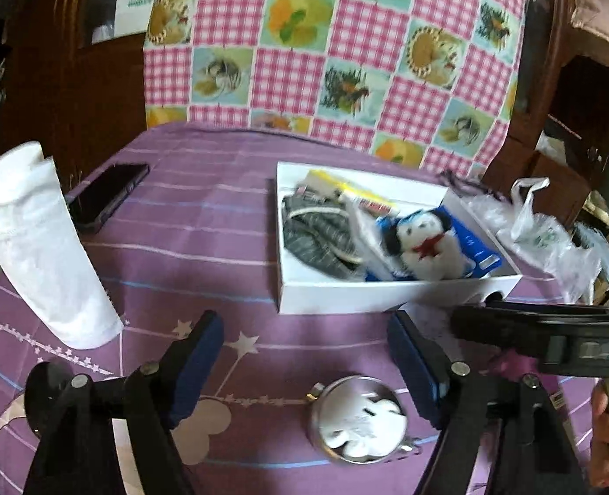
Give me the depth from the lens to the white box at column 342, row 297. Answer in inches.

I'd estimate 7.7 inches.

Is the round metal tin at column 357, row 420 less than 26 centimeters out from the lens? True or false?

True

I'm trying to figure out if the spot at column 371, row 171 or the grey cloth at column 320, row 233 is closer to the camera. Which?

The grey cloth at column 320, row 233, by the look of it.

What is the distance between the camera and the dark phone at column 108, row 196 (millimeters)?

Somewhere near 260 millimeters.

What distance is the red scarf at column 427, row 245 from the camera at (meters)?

0.217 meters.

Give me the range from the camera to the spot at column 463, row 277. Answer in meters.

Depth: 0.220 meters.

